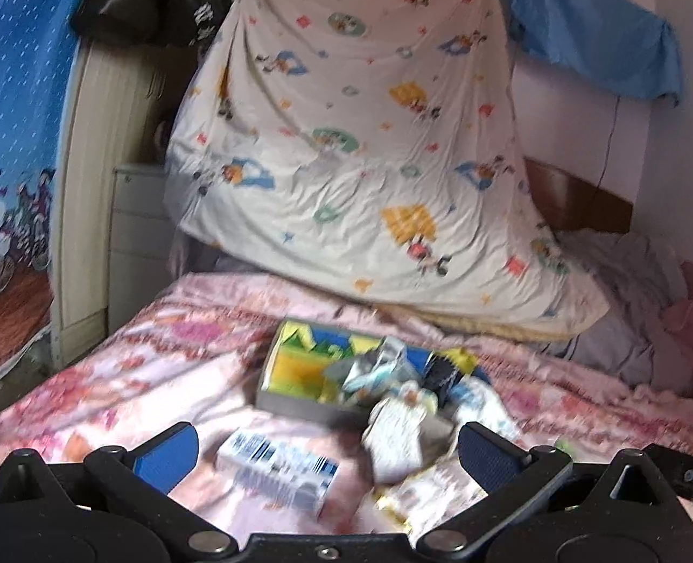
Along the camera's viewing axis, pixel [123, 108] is 1.060m out.
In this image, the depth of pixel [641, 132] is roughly 1.387m.
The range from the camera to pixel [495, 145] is 1.062m.
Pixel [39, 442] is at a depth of 0.276m.
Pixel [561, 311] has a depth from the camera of 0.800m.
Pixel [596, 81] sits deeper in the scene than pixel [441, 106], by 0.171m.
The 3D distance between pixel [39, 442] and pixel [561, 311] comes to 0.936m.
